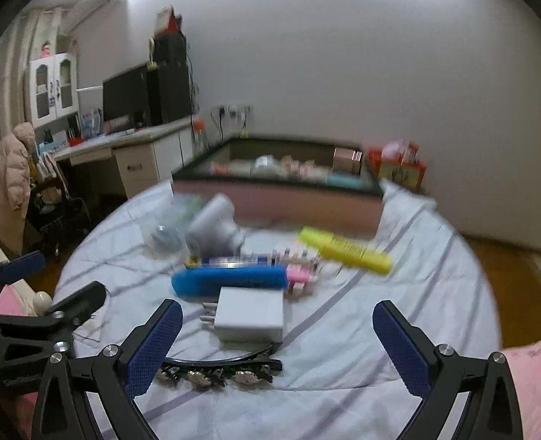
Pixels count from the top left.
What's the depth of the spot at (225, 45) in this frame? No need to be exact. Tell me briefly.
Roughly 110 centimeters from the viewpoint.

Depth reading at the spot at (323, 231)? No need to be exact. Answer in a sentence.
Its depth is about 27 centimeters.

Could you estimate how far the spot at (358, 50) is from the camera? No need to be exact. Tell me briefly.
About 98 centimeters.

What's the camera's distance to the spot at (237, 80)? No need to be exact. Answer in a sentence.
It's about 122 centimeters away.

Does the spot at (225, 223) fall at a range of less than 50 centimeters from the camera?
Yes

